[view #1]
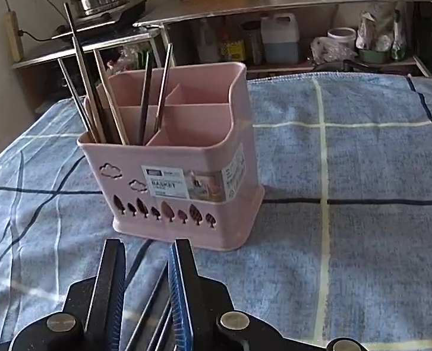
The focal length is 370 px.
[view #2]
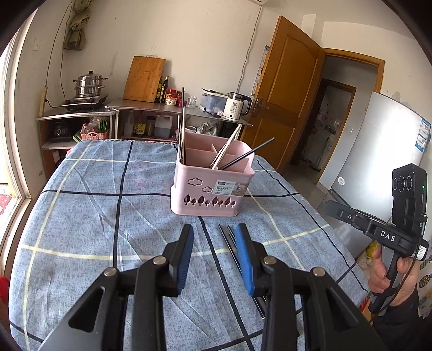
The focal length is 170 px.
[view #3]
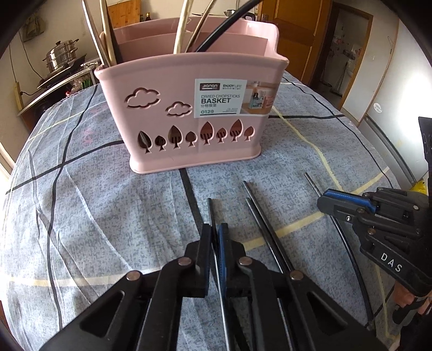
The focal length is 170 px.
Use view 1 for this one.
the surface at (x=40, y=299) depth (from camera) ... 30.4 cm.
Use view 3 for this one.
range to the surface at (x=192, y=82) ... 9.7 cm.
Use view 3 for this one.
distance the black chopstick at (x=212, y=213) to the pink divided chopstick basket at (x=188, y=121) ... 7.7 cm.
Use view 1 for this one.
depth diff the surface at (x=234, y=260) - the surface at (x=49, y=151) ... -24.0 cm.
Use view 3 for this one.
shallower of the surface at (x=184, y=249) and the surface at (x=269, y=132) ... The surface at (x=184, y=249).
